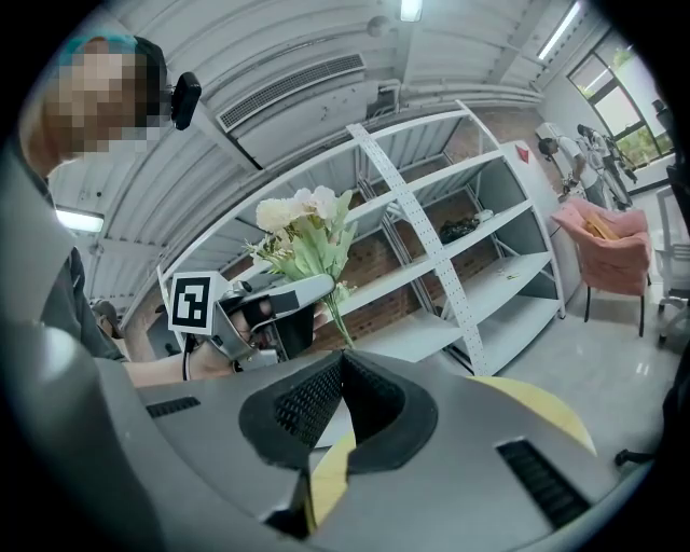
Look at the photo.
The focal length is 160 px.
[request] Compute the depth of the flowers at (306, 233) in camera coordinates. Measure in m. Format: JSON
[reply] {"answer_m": 0.19}
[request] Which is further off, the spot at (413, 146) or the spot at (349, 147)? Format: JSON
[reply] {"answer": "spot at (413, 146)"}
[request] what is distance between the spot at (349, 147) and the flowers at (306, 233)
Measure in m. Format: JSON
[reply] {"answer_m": 0.96}
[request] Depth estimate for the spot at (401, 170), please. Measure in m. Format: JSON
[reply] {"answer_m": 1.41}
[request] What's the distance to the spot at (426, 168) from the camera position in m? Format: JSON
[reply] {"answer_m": 1.44}
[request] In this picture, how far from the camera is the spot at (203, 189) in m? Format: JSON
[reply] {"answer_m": 1.48}
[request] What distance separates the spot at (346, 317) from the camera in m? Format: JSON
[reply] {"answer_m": 1.48}
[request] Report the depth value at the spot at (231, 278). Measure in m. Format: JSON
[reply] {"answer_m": 1.56}
